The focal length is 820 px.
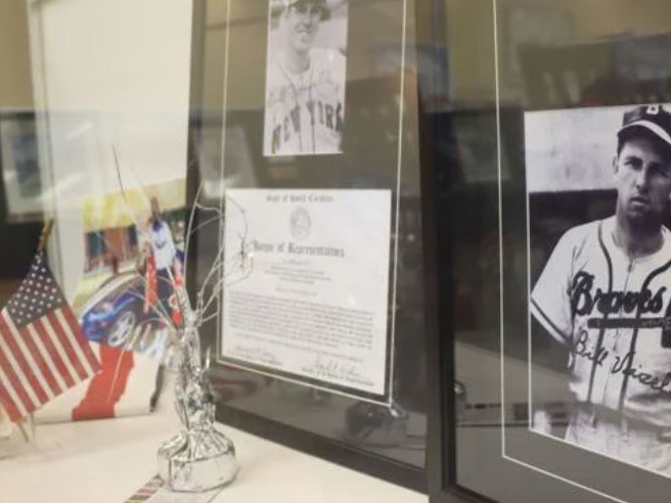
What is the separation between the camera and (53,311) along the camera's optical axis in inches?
41.3

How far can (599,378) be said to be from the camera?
0.66m

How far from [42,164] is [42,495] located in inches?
49.3

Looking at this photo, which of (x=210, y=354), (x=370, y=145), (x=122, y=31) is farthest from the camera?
(x=122, y=31)

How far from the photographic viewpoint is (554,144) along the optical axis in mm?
669

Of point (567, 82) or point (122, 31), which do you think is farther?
point (122, 31)

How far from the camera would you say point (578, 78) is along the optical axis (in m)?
0.65

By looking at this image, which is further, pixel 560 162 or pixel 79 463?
pixel 79 463

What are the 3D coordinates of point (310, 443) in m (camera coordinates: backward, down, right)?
(-0.94, 0.22, -0.03)

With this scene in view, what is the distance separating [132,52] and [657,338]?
1.15m

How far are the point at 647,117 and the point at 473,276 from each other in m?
0.22

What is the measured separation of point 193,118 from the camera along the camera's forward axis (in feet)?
3.74

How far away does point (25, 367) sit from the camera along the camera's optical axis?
1.02 m

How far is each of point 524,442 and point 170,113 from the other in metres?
0.89

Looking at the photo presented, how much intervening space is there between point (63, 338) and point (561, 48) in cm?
71

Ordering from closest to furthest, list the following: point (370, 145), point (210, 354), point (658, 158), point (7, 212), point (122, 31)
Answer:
point (658, 158) < point (370, 145) < point (210, 354) < point (122, 31) < point (7, 212)

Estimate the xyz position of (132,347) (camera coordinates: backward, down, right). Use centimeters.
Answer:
(-137, 16, -33)

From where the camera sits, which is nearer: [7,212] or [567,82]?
[567,82]

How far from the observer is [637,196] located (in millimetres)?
616

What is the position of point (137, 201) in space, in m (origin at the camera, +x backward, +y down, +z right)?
(-1.45, -0.09, -0.35)

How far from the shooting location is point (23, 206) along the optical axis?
6.90ft

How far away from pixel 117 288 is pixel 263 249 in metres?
0.51

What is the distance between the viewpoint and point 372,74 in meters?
0.89
